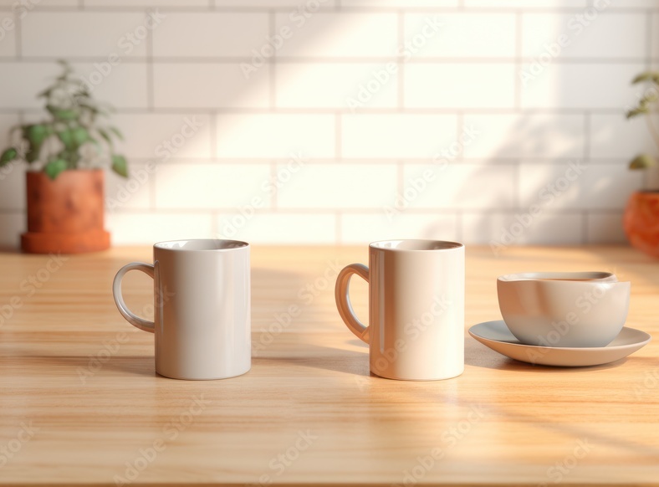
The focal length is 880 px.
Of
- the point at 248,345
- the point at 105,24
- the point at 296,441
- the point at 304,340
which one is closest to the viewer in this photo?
the point at 296,441

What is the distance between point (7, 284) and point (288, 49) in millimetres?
823

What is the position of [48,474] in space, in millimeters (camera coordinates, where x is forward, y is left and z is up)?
(547, 173, -142)

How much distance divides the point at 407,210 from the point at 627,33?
619 mm

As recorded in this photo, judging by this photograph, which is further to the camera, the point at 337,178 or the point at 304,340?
the point at 337,178

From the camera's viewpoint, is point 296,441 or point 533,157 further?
point 533,157

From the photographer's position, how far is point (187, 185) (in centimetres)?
195

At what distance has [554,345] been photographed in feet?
2.63

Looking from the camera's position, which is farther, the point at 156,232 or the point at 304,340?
the point at 156,232

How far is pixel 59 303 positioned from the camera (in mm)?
1196

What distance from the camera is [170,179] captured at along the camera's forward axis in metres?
1.95

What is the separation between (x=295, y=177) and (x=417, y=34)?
0.41 m

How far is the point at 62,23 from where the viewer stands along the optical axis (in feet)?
6.24

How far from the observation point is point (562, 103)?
6.38 ft

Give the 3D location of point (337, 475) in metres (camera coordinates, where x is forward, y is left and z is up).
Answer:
(0.55, 0.00, -0.14)

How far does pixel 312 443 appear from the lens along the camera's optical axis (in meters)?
0.60

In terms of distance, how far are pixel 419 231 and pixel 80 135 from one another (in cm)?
75

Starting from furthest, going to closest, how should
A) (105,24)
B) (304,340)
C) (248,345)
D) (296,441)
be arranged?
(105,24)
(304,340)
(248,345)
(296,441)

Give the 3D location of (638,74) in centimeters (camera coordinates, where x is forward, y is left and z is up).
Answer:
(195, -69, 38)

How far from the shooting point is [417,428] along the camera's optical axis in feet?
2.07

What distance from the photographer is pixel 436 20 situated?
75.3 inches

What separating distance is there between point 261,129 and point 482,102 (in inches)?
19.3

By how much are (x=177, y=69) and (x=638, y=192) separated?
995 mm
